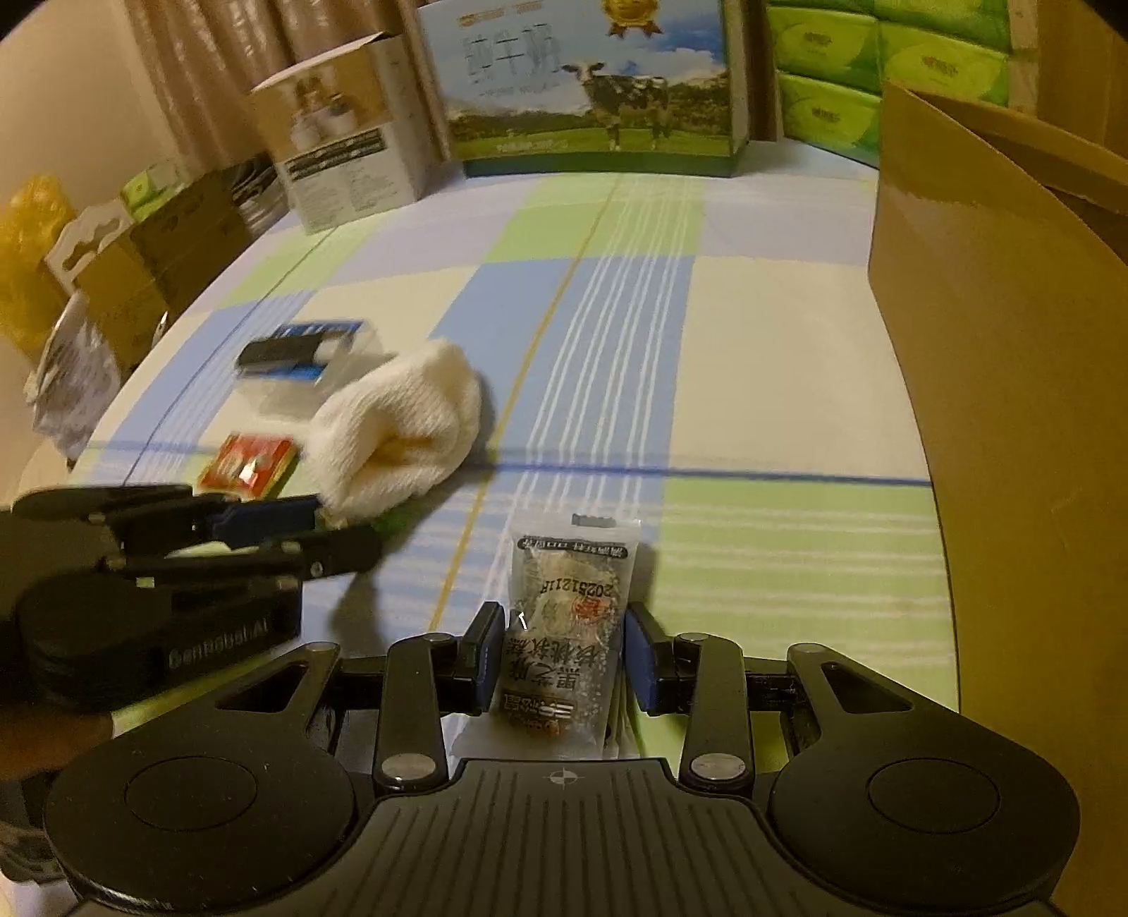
where is the white cloth at pixel 401,428 relative to the cardboard box at pixel 342,122 in camera left/right, up/down, forward/back terms? 14.1 centimetres to the right, then 31.5 centimetres down, then 17.6 centimetres back
Fingers open to 12 centimetres. Is the white cloth at pixel 401,428 narrow enough for them? yes
